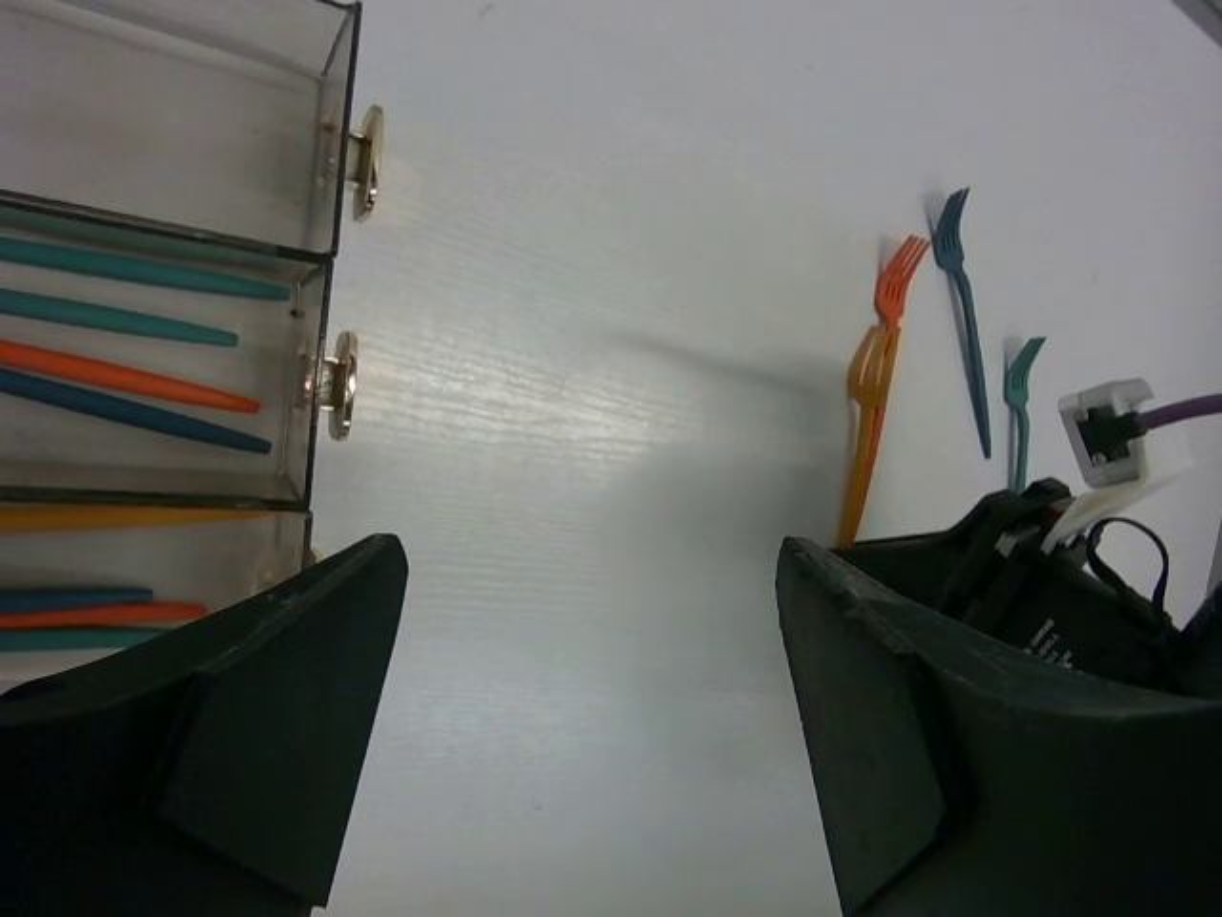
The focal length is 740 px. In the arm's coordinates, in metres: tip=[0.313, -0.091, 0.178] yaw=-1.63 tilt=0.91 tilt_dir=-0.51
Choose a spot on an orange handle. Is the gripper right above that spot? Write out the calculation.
Orange handle: pixel (73, 367)
Going straight down, the gripper lands at: (386, 471)
Gap right in the image ≈ -0.104 m
Gap up in the image ≈ 0.041 m
Image right, in the arm's axes = (cos(yaw), sin(yaw)) = (cos(-1.63), sin(-1.63)) = (-0.059, -0.998)
Image up, in the arm's axes = (-sin(yaw), cos(yaw)) = (0.998, -0.059)
Move = gap right · image right + gap up · image up = -0.104 · (-0.059, -0.998) + 0.041 · (0.998, -0.059) = (0.047, 0.101) m
New position = tip + move = (0.313, -0.091) + (0.047, 0.101) = (0.360, 0.010) m
Distance to move = √(0.047² + 0.101²) = 0.111 m
Lined up (within 0.02 m)? 0.111 ≥ 0.02, so no
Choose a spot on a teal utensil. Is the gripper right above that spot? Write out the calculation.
Teal utensil: pixel (1016, 392)
Going straight down, the gripper lands at: (386, 471)
Gap right in the image ≈ 0.415 m
Gap up in the image ≈ 0.030 m
Image right, in the arm's axes = (cos(yaw), sin(yaw)) = (cos(-1.63), sin(-1.63)) = (-0.059, -0.998)
Image up, in the arm's axes = (-sin(yaw), cos(yaw)) = (0.998, -0.059)
Move = gap right · image right + gap up · image up = 0.415 · (-0.059, -0.998) + 0.030 · (0.998, -0.059) = (0.005, -0.416) m
New position = tip + move = (0.313, -0.091) + (0.005, -0.416) = (0.318, -0.507) m
Distance to move = √(0.005² + (-0.416)²) = 0.416 m
Lined up (within 0.02 m)? 0.416 ≥ 0.02, so no
